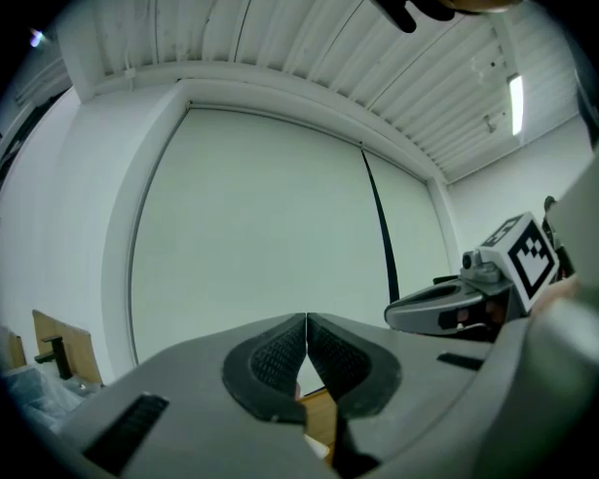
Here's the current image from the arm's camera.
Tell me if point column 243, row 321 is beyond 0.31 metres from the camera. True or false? True
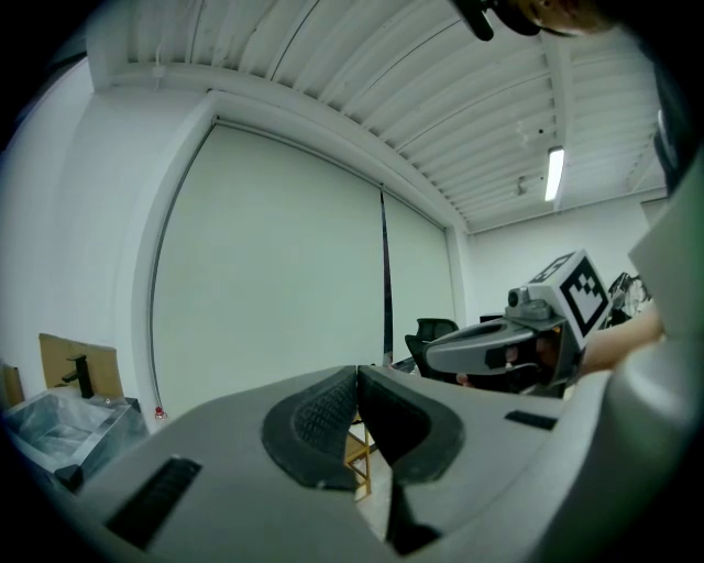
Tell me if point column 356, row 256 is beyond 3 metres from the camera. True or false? False
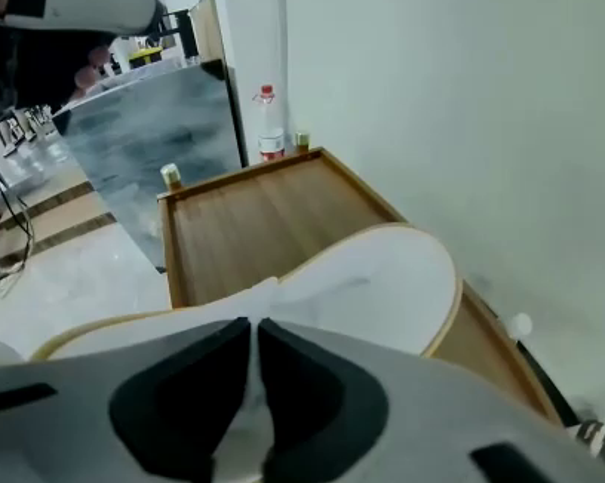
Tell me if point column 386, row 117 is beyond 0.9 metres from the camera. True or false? False
